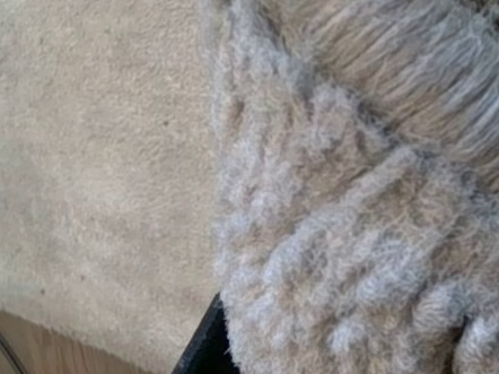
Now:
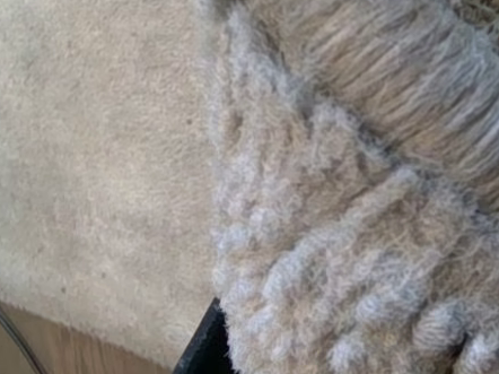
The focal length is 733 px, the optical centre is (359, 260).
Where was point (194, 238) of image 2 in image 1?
[174, 242]
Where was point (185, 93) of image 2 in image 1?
[161, 93]
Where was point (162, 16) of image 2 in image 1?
[135, 13]
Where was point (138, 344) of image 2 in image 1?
[119, 347]
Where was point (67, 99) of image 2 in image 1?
[40, 98]
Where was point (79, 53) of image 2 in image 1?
[51, 50]
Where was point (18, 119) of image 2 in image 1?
out of view
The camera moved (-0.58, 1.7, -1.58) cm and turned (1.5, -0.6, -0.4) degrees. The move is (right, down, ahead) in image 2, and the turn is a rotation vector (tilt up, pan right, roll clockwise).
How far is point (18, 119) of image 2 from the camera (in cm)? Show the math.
In image 1: out of view, so can't triangulate
Depth ≈ 63.3 cm
